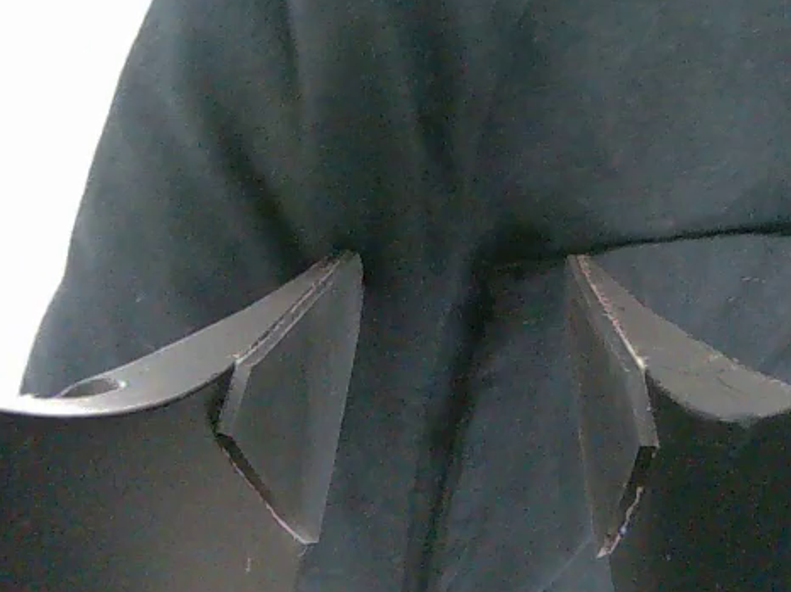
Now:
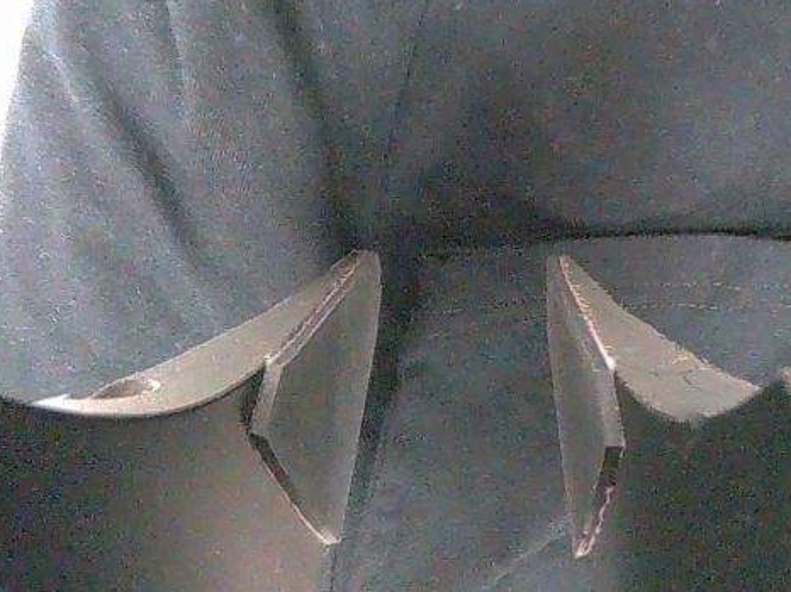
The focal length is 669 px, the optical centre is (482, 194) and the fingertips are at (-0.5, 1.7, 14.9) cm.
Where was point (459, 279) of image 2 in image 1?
[526, 289]
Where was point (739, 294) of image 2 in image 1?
[764, 286]
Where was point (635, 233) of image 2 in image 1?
[679, 237]
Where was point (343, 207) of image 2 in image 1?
[431, 221]
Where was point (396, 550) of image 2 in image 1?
[468, 556]
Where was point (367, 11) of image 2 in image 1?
[469, 40]
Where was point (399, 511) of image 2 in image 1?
[474, 519]
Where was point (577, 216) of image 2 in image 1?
[628, 225]
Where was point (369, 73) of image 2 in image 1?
[463, 95]
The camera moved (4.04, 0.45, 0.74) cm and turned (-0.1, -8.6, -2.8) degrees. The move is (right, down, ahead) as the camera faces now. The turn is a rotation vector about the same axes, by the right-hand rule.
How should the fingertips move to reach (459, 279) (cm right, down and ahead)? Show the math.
In image 1: (526, 289)
Lens distortion: small
Without the rotation = (526, 289) rotated by (0.1, 8.6, 2.8) degrees = (624, 294)
Disparity in x = 624 - 459 = 165 px
Pixels from centre = 624 - 482 = 142 px
Depth = (focal length * move right - pixels from centre * move ahead) / disparity = (669 * 4.04 - 142 * 0.74) / 165 = (2702.76 - 105.08) / 165 = 2597.68 / 165 = 15.7 cm
Right of the camera = (x - centre x) * depth / focal length = (459 - 482) * 15.7 / 669 = -0.5 cm
Down from the camera = (y - centre y) * depth / focal length = (279 - 194) * 15.7 / 669 = 2.0 cm
From the fingertips = (right, down, depth) - fingertips = (-0.5, 2.0, 15.7) - (-0.5, 1.7, 14.9) = (0.0, 0.3, 0.8) cm
Between the fingers? yes
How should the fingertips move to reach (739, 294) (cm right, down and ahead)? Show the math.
In image 1: (764, 286)
Lens distortion: small
Without the rotation = (764, 286) rotated by (0.1, 8.6, 2.8) degrees = (886, 309)
Disparity in x = 886 - 739 = 147 px
Pixels from centre = 886 - 482 = 404 px
Depth = (focal length * move right - pixels from centre * move ahead) / disparity = (669 * 4.04 - 404 * 0.74) / 147 = (2702.76 - 298.96) / 147 = 2403.8 / 147 = 16.4 cm
Right of the camera = (x - centre x) * depth / focal length = (739 - 482) * 16.4 / 669 = 6.3 cm
Down from the camera = (y - centre y) * depth / focal length = (294 - 194) * 16.4 / 669 = 2.5 cm
From the fingertips = (right, down, depth) - fingertips = (6.3, 2.5, 16.4) - (-0.5, 1.7, 14.9) = (6.8, 0.8, 1.5) cm
Between the fingers? no
